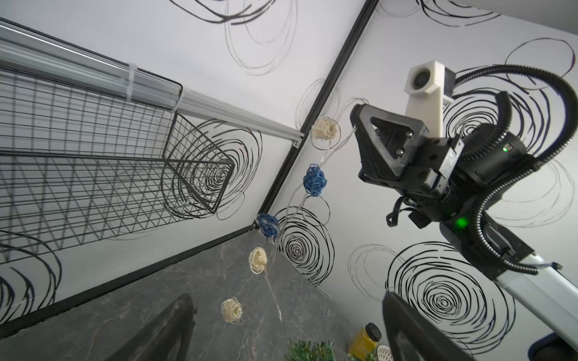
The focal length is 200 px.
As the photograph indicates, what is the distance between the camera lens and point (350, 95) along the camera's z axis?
2.368 ft

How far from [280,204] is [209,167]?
1.362ft

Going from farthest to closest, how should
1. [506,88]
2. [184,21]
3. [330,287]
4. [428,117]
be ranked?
[330,287]
[506,88]
[184,21]
[428,117]

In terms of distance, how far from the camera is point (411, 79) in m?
0.246

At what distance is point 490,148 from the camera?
0.232 metres

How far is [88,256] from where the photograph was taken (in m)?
0.403

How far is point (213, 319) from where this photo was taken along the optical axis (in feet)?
1.596

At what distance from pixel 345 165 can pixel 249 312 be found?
1.759 feet

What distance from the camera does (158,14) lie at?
282 mm

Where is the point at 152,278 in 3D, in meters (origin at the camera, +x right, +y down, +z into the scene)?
(-0.328, 0.218, 0.494)

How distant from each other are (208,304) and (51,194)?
37.3 cm

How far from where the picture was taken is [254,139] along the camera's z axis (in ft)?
1.995

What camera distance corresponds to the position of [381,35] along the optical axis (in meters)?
0.666

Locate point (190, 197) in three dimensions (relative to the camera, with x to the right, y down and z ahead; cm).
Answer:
(-25.7, 3.6, 53.9)

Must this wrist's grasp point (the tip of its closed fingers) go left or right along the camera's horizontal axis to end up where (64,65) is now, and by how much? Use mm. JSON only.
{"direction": "left", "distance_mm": 239}

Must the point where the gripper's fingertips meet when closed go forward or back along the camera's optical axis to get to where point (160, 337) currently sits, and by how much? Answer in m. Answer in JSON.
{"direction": "back", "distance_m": 0.027}

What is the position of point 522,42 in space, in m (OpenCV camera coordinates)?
(0.603, -0.337, 0.517)

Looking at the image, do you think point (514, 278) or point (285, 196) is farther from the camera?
point (285, 196)

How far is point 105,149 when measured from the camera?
1.066 ft

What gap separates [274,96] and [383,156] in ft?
1.414

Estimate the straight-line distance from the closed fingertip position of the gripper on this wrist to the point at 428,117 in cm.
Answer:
25.1

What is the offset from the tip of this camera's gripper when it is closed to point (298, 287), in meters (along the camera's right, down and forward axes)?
(0.042, 0.296, 0.620)

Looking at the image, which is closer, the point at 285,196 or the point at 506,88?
the point at 506,88

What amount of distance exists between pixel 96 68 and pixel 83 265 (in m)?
0.372

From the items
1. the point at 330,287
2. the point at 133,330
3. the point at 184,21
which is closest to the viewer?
the point at 184,21

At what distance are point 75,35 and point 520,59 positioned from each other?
35.62 inches

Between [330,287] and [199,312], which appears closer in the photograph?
[199,312]
